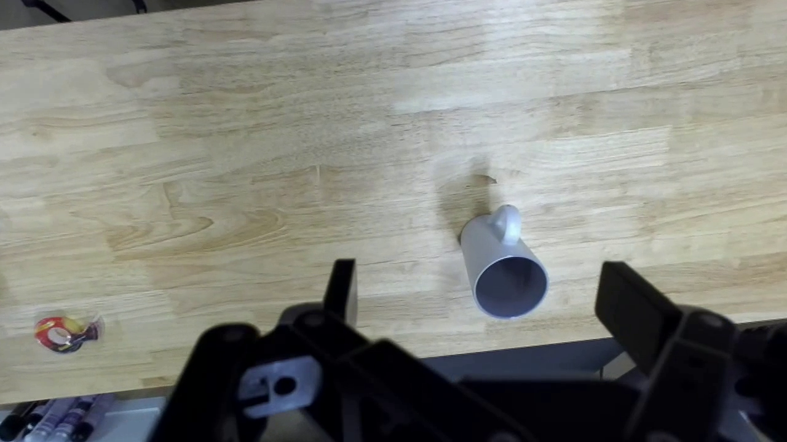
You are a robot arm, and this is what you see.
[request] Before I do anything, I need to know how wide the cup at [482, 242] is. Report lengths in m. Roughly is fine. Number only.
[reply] 0.07
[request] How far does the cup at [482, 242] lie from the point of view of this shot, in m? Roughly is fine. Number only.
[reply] 0.53
